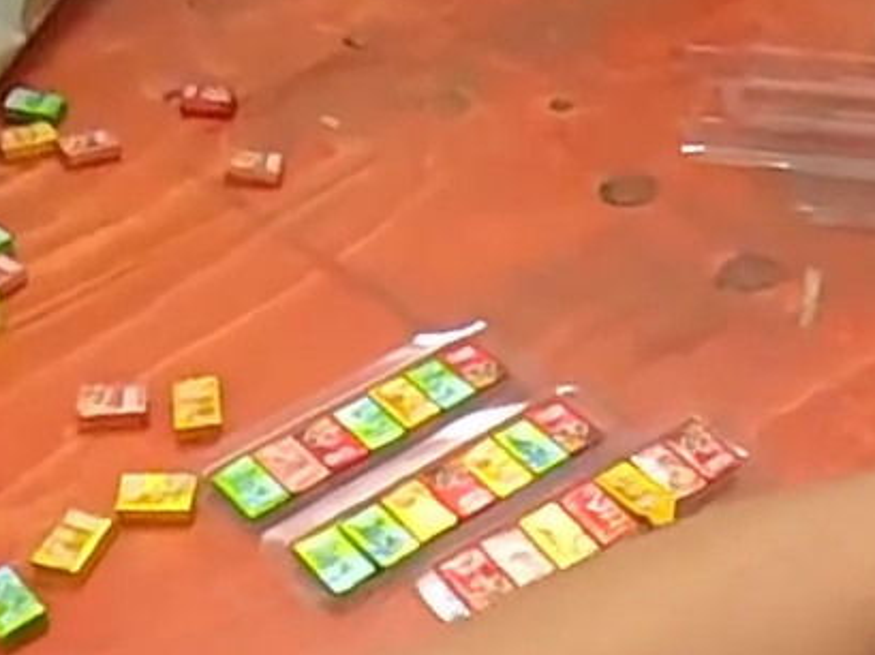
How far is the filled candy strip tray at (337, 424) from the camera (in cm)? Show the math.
Endpoints: (216, 495), (484, 326)
Physical size ≈ 11.8 cm
Size in pixels = √((484 - 216)² + (495 - 326)²) = 317 px
Focal length ≈ 1280 px
Distance from the camera = focal length × physical size / size in pixels = 1280 × 11.8 / 317 = 47.6 cm
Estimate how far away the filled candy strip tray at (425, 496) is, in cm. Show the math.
Endpoints: (307, 577), (586, 414)
Physical size ≈ 11.6 cm
Size in pixels = √((586 - 307)² + (577 - 414)²) = 323 px
Distance from the camera = focal length × physical size / size in pixels = 1280 × 11.6 / 323 = 46.0 cm
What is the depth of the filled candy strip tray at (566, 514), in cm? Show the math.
Endpoints: (426, 607), (732, 443)
Physical size ≈ 12.1 cm
Size in pixels = √((732 - 426)² + (607 - 443)²) = 347 px
Distance from the camera = focal length × physical size / size in pixels = 1280 × 12.1 / 347 = 44.6 cm
